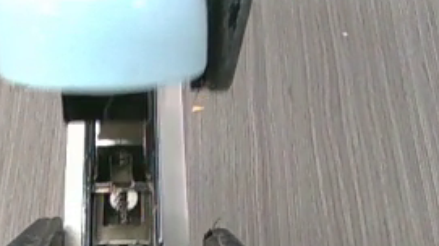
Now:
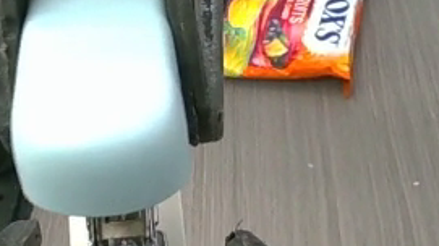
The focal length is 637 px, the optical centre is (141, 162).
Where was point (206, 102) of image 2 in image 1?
moved
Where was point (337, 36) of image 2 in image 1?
out of view
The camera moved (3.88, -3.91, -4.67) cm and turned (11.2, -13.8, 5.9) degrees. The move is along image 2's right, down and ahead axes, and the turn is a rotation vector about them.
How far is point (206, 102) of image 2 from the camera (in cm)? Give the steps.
In image 1: it moved, so can't triangulate
Depth by eye: about 11.9 cm
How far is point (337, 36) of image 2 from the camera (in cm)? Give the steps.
In image 1: out of view, so can't triangulate
Depth by eye: about 50.1 cm
